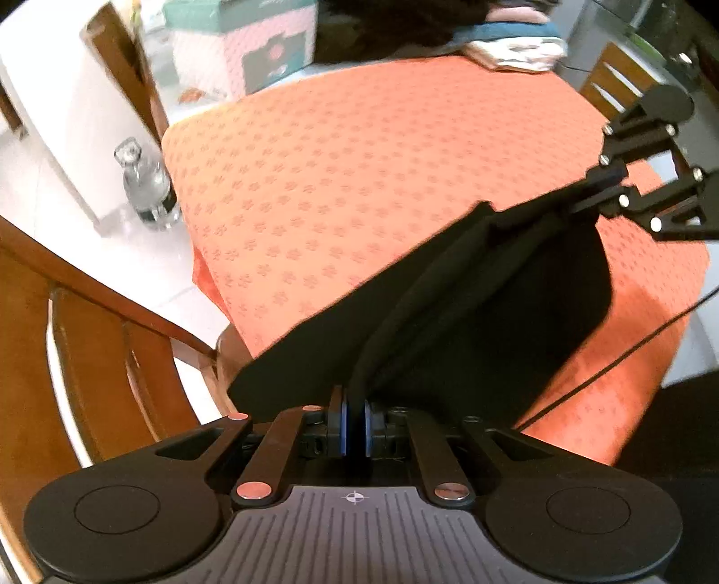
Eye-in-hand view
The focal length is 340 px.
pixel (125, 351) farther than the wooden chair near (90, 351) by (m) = 0.064
